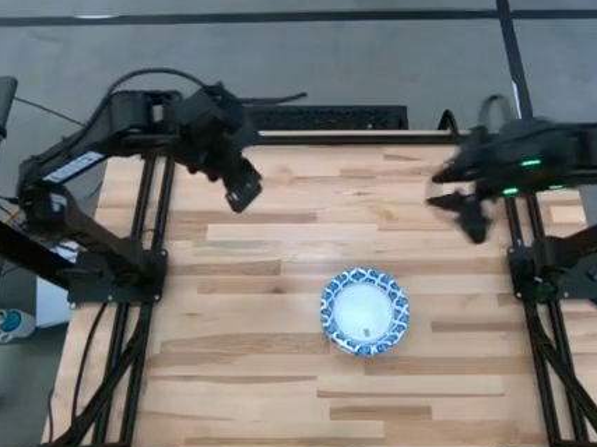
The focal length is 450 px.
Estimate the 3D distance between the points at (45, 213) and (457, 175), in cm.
62.4
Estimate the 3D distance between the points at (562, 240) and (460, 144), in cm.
40.2
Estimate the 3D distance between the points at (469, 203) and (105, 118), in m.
0.491
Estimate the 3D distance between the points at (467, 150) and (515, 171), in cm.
7.3
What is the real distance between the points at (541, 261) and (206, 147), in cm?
68.9
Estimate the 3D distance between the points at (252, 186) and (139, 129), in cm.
17.0
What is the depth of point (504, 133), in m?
0.558
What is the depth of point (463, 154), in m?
0.611
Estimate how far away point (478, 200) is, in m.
0.647
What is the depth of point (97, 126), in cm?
56.1
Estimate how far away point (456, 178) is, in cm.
72.4
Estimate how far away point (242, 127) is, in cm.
65.8
